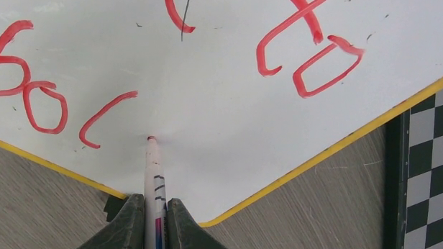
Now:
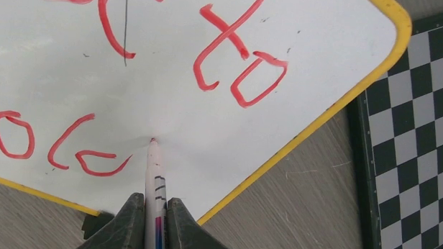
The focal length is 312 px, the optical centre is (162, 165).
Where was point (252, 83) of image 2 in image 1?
[318, 72]
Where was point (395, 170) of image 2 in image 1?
[429, 173]
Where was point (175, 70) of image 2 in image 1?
[236, 50]
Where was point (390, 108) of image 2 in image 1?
[434, 107]
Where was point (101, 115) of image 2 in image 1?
[145, 93]
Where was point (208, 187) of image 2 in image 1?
[246, 179]
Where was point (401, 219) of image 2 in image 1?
[427, 224]
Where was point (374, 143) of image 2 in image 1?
[411, 144]
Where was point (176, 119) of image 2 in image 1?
[227, 105]
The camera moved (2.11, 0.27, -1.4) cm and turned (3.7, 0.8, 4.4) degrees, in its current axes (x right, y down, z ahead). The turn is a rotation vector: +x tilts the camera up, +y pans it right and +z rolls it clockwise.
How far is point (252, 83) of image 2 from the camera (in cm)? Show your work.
Match in image 1: (318, 72)
Lens distortion: small
Without the rotation = (318, 72) rotated by (-3.7, -0.8, -4.4) degrees = (303, 83)
Disparity in x = 303 - 252 = 51 px
Pixels from centre = 303 - 162 = 141 px
Depth = (focal length * move right - pixels from centre * move ahead) / disparity = (312 * 2.11 - 141 * (-1.4)) / 51 = (658.32 - (-197.4)) / 51 = 855.72 / 51 = 16.8 cm
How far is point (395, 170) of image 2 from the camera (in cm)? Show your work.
Match in image 1: (429, 173)
Lens distortion: too large to triangulate
Estimated depth: about 36.9 cm
